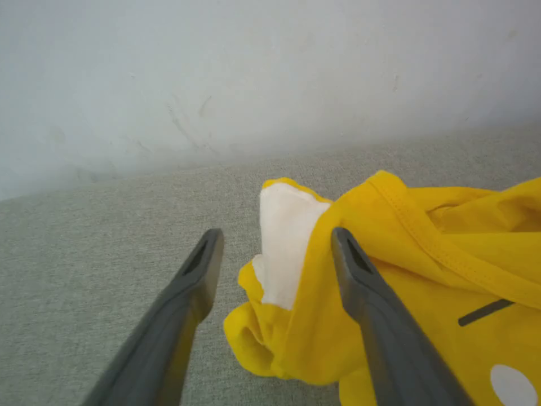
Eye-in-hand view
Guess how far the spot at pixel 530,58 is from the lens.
It's about 27.3 cm away.
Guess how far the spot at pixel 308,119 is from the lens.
It's about 33.3 cm away.
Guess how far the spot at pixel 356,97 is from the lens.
It's about 31.1 cm away.
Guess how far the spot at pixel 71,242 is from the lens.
It's about 22.7 cm away.
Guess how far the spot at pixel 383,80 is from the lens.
It's about 29.5 cm away.
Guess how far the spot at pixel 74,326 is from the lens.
It's about 17.6 cm away.
